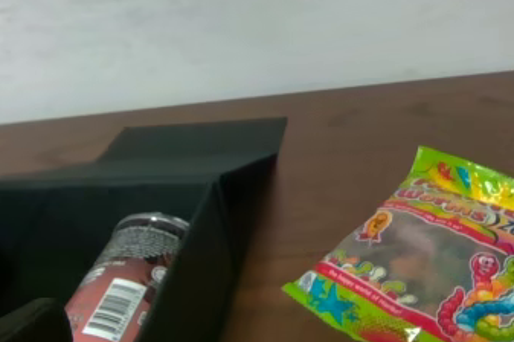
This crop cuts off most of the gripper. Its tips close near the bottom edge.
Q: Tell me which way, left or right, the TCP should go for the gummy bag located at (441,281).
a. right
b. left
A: a.
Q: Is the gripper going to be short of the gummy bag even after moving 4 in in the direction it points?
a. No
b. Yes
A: b.
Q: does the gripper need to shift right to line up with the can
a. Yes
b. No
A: b.
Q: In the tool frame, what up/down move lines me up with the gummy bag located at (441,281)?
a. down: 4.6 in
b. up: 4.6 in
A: a.
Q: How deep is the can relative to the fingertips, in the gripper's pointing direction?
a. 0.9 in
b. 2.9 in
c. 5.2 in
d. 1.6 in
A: c.
